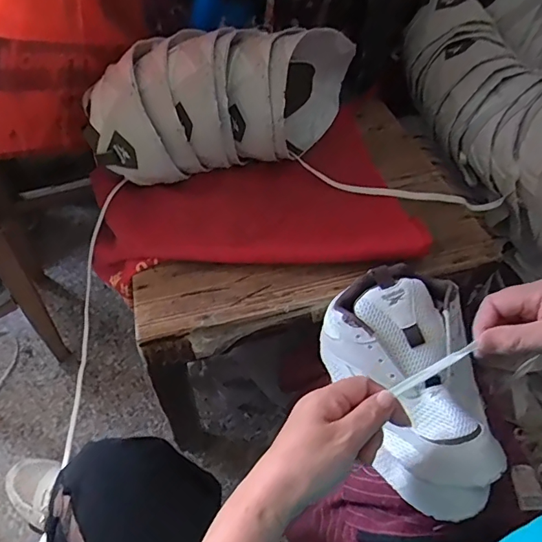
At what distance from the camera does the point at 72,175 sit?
37.40 inches

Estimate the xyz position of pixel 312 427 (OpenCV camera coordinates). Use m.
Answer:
(0.030, 0.114, 0.345)

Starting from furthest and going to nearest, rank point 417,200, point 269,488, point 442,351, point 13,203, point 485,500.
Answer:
point 13,203 > point 417,200 > point 442,351 > point 485,500 > point 269,488

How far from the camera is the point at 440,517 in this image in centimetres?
41.5

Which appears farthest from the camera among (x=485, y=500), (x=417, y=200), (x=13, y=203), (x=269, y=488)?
(x=13, y=203)

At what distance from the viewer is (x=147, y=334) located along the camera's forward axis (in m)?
0.488

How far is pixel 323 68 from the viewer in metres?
0.634

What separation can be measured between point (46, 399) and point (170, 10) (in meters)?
0.715

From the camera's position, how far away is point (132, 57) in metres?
0.512

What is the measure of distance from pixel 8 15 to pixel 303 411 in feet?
1.423

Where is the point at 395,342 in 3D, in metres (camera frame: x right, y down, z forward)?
(0.118, 0.068, 0.452)

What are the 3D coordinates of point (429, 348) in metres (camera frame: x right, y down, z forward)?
(0.150, 0.074, 0.452)

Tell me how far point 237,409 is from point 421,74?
654 millimetres

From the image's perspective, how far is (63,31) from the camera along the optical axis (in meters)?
0.477

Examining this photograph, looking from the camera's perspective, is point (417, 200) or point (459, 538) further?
point (417, 200)

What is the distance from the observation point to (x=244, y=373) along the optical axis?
0.745 meters

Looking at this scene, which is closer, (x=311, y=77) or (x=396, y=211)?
(x=396, y=211)

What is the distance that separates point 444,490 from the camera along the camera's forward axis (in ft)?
1.353

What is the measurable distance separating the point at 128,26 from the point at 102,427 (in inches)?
26.72

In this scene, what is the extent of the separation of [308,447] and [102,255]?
1.204 ft

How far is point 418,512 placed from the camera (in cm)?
43.5

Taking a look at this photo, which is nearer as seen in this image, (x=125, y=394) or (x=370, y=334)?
(x=370, y=334)

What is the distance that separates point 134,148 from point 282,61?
0.185 meters
